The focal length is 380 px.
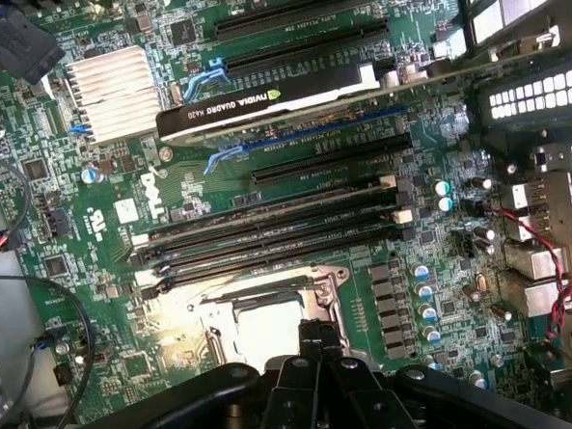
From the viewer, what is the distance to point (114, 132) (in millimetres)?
207

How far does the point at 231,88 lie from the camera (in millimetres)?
212

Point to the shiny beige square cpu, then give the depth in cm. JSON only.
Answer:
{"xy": [267, 334], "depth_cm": 22.4}

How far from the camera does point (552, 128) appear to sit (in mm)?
183

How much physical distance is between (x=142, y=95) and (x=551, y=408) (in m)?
0.309

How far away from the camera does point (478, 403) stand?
0.084 m

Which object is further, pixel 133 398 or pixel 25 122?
pixel 133 398

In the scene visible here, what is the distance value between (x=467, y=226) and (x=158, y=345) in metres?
0.201

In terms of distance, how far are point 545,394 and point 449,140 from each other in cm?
17.1

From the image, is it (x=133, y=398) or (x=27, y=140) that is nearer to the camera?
(x=27, y=140)

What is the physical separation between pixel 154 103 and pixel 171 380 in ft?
0.555

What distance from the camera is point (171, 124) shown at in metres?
0.150

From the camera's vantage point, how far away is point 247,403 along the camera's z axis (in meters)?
0.096

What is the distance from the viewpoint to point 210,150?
21.7 cm

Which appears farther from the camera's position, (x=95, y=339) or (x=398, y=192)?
(x=95, y=339)

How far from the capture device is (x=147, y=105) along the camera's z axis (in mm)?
206

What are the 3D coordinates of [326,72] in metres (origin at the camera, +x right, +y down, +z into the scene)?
(0.015, -0.053, 0.143)

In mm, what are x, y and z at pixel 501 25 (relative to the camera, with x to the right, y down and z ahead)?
(102, -89, 178)

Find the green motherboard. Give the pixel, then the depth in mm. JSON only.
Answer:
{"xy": [297, 168], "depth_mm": 206}
